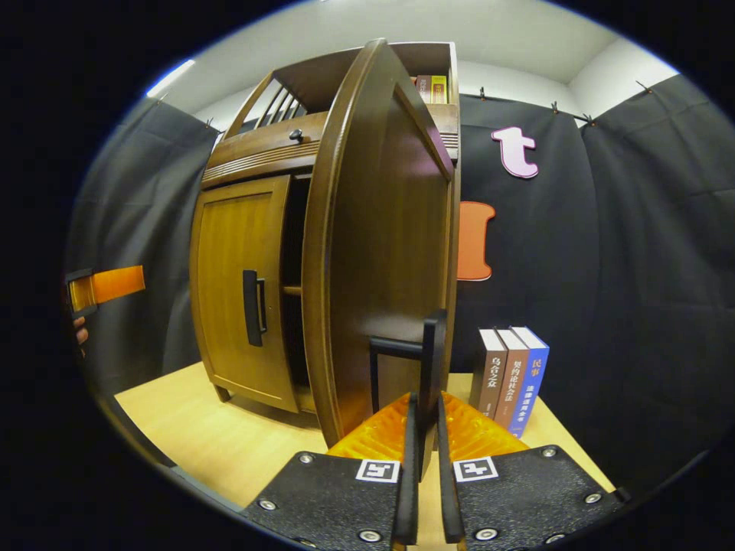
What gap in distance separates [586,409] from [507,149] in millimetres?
1375

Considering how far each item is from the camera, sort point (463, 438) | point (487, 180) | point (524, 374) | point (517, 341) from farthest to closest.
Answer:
point (487, 180) > point (517, 341) > point (524, 374) > point (463, 438)

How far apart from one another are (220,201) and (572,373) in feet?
4.505

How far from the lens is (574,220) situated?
69.4 centimetres

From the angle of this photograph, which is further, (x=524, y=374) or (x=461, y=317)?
(x=461, y=317)

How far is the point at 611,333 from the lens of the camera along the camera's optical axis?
1.918ft

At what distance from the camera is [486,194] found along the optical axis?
78.7 centimetres

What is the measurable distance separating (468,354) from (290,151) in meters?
0.922

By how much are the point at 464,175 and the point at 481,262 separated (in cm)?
38.3

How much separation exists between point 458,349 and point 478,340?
379 mm

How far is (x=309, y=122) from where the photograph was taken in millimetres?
411

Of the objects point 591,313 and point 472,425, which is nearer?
point 472,425

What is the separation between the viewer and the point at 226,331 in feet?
1.569

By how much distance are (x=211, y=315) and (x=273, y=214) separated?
0.993 feet

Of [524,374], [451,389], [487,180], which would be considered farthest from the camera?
[487,180]

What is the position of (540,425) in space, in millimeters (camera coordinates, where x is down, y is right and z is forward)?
(429, 399, 378)

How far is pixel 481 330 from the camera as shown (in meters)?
0.518

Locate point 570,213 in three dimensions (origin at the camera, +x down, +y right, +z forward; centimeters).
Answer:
(-29.6, 78.9, 70.0)

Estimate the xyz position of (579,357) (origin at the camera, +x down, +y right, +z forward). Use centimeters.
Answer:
(39.2, 85.6, 67.6)

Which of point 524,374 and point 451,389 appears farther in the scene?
point 451,389

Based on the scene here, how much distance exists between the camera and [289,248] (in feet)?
1.505

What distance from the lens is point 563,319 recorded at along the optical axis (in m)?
0.713

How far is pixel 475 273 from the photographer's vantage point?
807 millimetres
